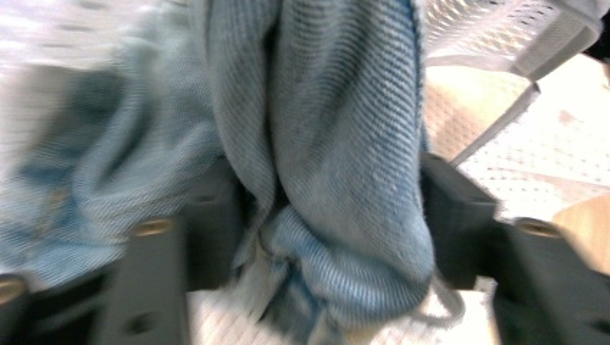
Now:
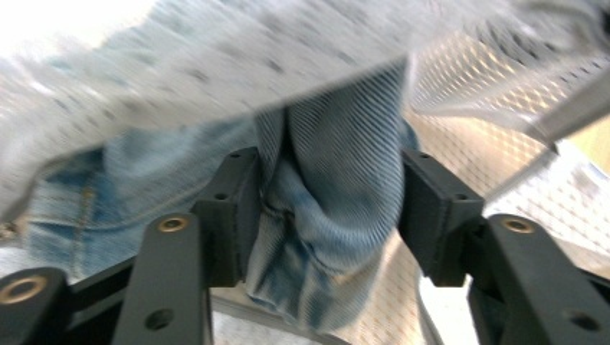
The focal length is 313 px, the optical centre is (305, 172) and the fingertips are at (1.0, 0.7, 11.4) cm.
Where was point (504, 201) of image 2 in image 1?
[483, 153]
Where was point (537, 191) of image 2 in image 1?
[516, 137]
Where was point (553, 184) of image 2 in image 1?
[533, 127]
